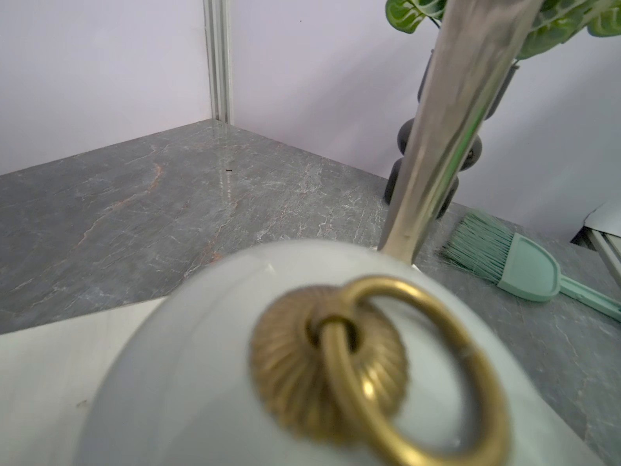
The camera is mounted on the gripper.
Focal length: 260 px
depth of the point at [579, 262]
The camera is 35.5 centimetres from the point at [579, 262].
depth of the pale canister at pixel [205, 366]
The camera is 8.3 centimetres from the pale canister at pixel [205, 366].
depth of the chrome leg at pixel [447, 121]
The camera is 13.0 centimetres from the chrome leg at pixel [447, 121].
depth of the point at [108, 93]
The camera is 40.7 centimetres from the point at [108, 93].
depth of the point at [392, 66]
The camera is 45.5 centimetres from the point at [392, 66].
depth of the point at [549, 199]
The camera is 44.2 centimetres from the point at [549, 199].
